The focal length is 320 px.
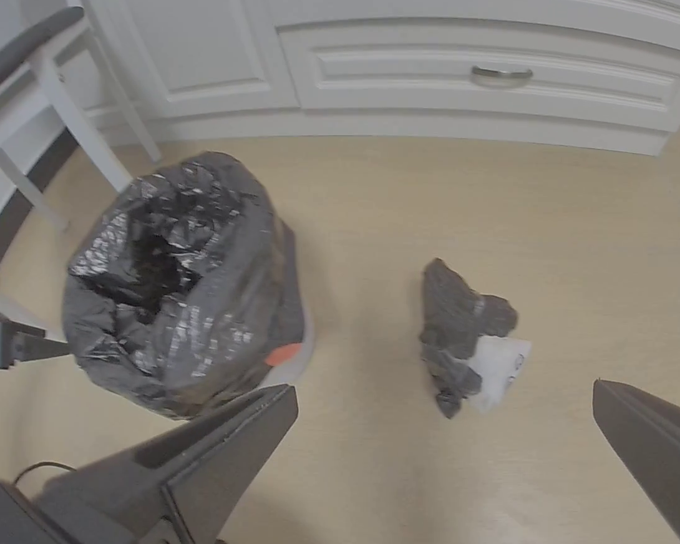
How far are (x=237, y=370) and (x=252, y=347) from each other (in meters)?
0.021

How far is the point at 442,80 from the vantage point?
49.3cm

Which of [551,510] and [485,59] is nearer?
[551,510]

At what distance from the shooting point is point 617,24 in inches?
10.80

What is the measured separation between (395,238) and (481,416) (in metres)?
0.298

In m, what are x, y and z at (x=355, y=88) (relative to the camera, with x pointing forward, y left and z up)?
(0.562, -0.014, 0.344)

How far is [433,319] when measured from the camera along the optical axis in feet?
1.015

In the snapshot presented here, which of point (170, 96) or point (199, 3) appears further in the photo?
point (170, 96)

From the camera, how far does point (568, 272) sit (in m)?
0.409

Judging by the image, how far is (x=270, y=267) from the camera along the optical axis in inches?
10.26

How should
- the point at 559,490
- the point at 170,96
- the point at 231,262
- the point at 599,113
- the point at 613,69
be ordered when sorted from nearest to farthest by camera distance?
1. the point at 231,262
2. the point at 559,490
3. the point at 613,69
4. the point at 599,113
5. the point at 170,96

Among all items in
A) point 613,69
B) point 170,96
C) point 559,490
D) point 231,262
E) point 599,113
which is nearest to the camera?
point 231,262

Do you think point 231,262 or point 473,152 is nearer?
point 231,262

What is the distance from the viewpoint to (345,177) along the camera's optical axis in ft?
2.037

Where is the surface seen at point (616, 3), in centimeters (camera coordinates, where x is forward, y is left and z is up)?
(25.0, -37.3, 38.9)

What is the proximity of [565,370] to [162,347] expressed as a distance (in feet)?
1.441

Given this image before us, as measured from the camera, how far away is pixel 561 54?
36.8cm

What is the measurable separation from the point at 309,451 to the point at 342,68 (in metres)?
0.609

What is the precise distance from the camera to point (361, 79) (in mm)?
544

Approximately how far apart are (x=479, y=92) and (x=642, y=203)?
38.6 centimetres

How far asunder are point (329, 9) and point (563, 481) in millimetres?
749

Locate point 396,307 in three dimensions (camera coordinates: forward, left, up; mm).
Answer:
(463, -79, -52)

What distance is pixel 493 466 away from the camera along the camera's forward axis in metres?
0.330
